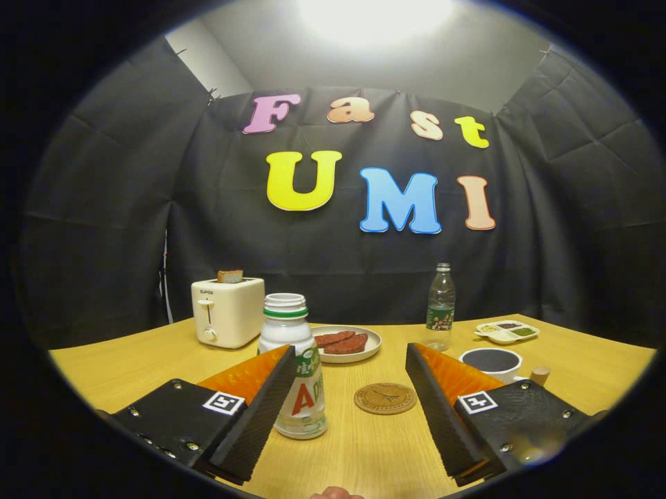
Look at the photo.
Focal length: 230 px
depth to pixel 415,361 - 115mm
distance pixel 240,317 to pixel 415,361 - 414mm
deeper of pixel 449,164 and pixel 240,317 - Pixel 449,164
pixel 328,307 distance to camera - 793mm
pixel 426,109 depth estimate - 858mm
